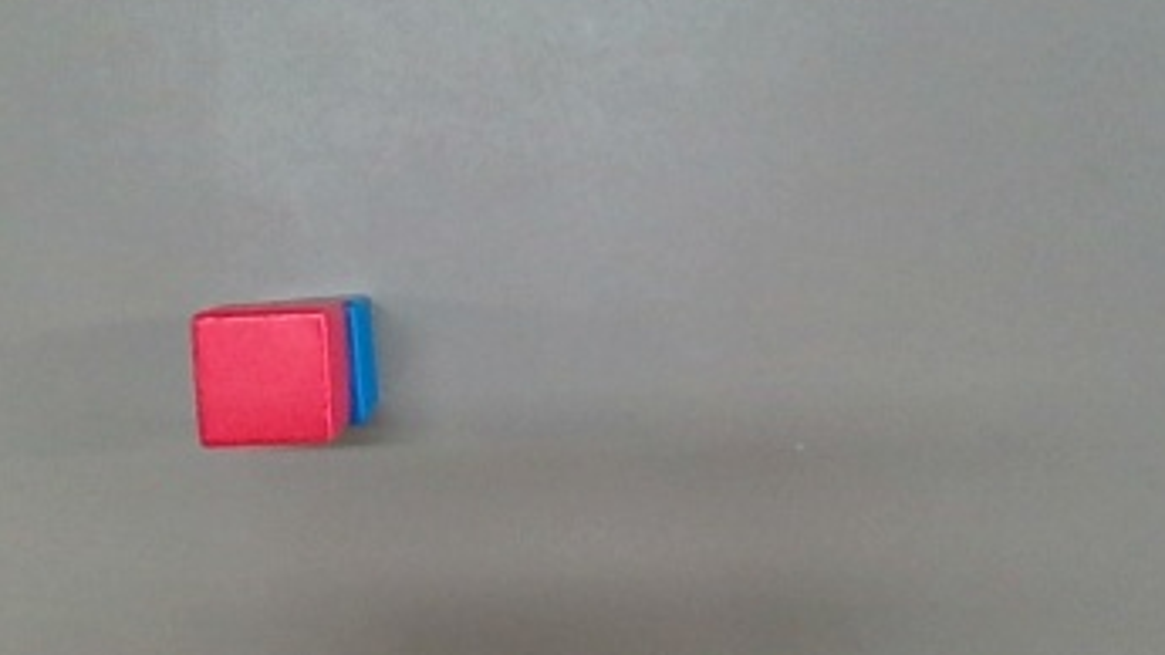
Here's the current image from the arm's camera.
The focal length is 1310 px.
Give me the depth of the blue block at pixel 359,359.
Answer:
52.6 centimeters
What's the red block at pixel 271,376's width?
Answer:
5.6 centimeters
what is distance of the red block at pixel 271,376 to the camera
Answer:
47.2 centimeters
how far away is the red block at pixel 271,376 from the blue block at pixel 359,359
Answer:
6.1 centimeters
